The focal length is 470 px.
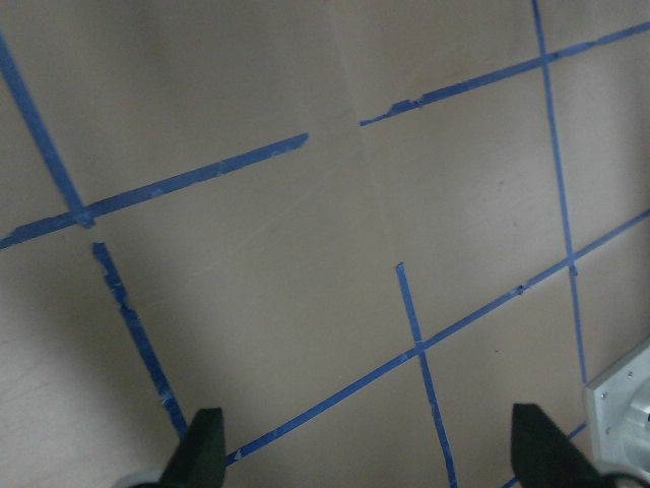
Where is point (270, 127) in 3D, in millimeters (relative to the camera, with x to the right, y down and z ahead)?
(-46, -95, 380)

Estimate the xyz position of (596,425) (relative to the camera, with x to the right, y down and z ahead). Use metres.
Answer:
(0.377, 0.252, 0.658)

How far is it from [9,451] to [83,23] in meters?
0.30

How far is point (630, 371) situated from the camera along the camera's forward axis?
0.67 metres

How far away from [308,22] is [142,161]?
0.17 m

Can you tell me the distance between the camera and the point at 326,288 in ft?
1.41

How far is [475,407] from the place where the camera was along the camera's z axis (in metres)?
0.55

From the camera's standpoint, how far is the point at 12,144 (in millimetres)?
302

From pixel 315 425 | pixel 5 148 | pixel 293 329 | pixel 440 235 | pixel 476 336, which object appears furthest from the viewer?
pixel 476 336

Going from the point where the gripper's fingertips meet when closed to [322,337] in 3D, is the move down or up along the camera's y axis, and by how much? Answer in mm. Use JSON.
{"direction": "down", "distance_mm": 27}

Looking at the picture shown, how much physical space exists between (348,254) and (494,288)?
198 mm

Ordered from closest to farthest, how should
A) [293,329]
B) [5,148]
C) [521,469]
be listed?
[521,469] < [5,148] < [293,329]

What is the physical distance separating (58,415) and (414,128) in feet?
1.24

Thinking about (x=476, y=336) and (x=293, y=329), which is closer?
(x=293, y=329)

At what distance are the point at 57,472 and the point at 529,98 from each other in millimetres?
557

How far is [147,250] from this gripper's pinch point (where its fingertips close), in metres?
0.25

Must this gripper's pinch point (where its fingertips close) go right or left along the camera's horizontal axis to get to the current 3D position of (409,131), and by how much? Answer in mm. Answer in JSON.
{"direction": "right", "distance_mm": 65}

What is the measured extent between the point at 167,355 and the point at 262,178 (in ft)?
0.52

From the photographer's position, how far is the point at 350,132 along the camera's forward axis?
0.41m

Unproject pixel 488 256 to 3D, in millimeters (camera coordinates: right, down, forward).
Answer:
(176, 12, 519)

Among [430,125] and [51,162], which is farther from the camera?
[430,125]

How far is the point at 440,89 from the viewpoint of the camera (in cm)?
45.3

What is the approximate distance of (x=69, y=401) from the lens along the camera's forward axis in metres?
0.34

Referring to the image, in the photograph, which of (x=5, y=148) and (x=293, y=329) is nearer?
(x=5, y=148)

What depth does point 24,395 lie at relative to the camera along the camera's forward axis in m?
0.33

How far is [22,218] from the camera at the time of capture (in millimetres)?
311

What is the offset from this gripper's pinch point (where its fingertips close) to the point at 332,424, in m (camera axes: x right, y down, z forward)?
(-0.008, 0.116, 0.297)
